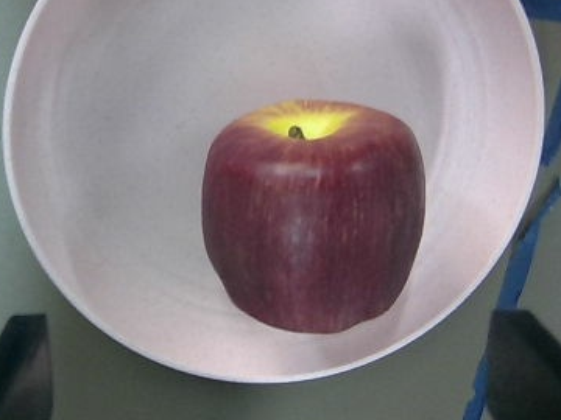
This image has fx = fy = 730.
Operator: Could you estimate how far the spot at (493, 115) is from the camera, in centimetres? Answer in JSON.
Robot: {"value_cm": 28.0}
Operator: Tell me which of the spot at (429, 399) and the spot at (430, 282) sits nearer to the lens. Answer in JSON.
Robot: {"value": "spot at (430, 282)"}
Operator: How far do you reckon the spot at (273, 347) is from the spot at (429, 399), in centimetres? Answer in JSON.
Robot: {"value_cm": 8.6}
